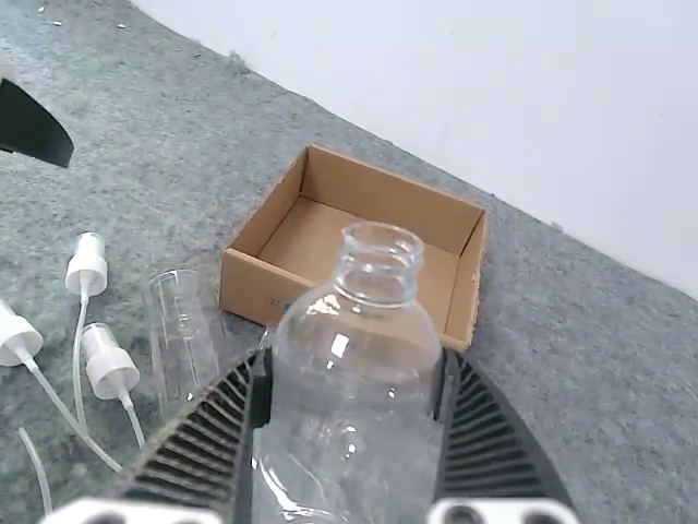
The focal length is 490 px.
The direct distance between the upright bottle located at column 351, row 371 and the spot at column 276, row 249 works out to 281 millimetres.
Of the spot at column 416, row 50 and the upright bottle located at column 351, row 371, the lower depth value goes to the upright bottle located at column 351, row 371.
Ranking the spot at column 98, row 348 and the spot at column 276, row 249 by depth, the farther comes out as the spot at column 276, row 249.
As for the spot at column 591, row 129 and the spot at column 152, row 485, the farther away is the spot at column 591, row 129.
